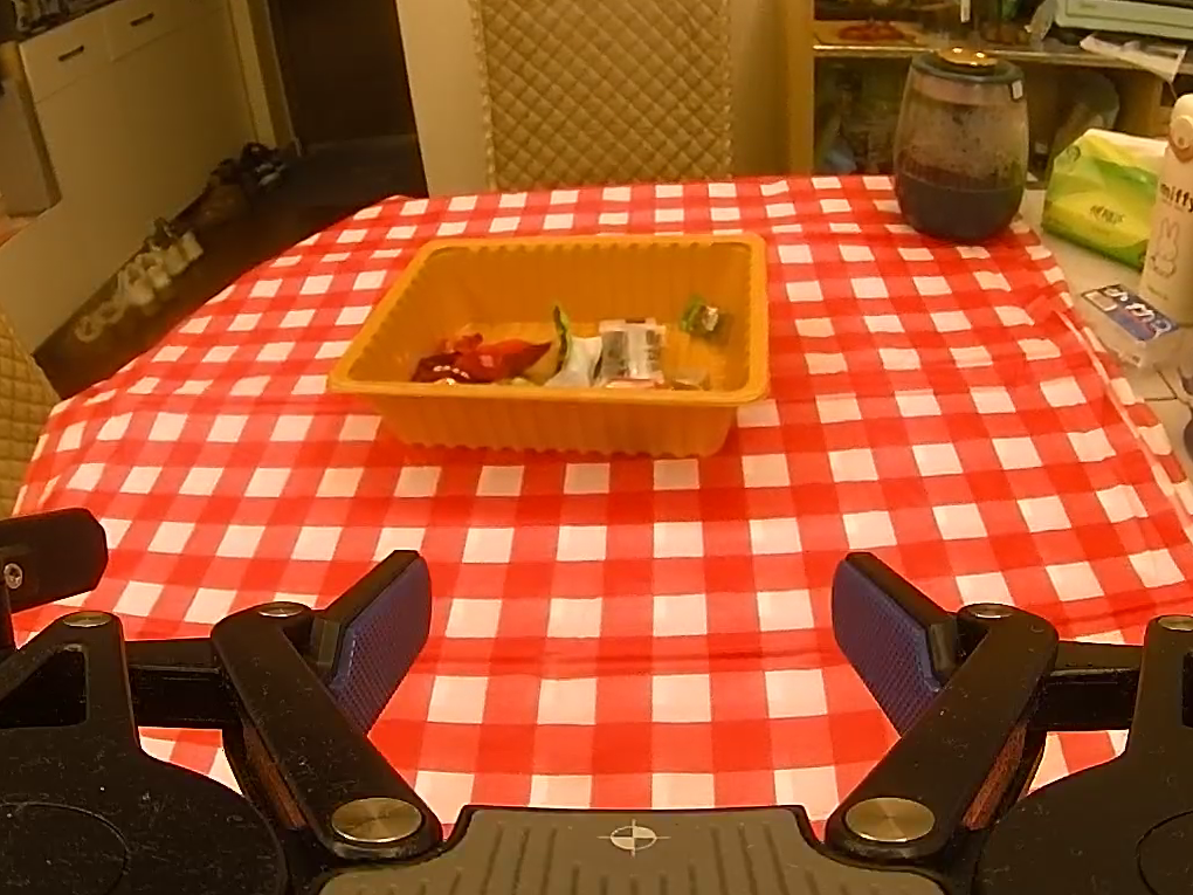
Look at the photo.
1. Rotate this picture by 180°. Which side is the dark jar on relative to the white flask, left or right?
Right.
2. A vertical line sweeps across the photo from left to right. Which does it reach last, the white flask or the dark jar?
The white flask.
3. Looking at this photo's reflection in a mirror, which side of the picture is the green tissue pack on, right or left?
Left.
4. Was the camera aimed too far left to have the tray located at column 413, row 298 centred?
No.
